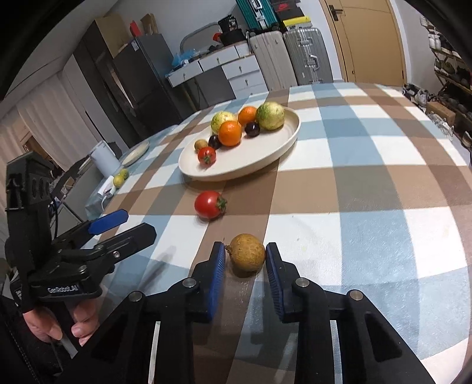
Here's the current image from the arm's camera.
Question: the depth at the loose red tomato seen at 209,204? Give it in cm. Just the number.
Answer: 18

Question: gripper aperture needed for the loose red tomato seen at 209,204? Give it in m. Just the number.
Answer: 0.03

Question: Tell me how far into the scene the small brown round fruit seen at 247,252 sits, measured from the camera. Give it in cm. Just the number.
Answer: 12

